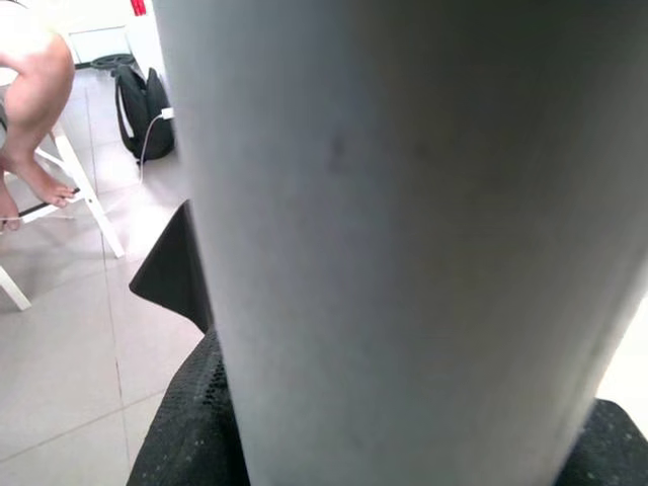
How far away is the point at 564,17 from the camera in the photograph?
1.49 inches

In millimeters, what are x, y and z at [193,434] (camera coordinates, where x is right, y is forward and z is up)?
(-19, 60, -29)

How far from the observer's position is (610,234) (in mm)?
48

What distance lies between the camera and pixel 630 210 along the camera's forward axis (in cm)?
4.7

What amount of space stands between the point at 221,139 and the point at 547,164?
0.121 feet

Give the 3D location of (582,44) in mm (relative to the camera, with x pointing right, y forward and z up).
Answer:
(25, 39, 19)

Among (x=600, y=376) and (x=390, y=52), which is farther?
(x=600, y=376)

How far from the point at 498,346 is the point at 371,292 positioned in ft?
0.06

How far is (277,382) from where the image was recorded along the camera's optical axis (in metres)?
0.06

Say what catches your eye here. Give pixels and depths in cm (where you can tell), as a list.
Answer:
- black bag [142,105]
- leg [405,203]: 4.5 cm

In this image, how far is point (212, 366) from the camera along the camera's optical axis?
0.07 meters

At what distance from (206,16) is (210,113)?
0.034ft

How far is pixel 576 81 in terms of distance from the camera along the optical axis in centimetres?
4.0

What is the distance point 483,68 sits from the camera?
4.0 centimetres

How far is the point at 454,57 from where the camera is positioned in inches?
1.56
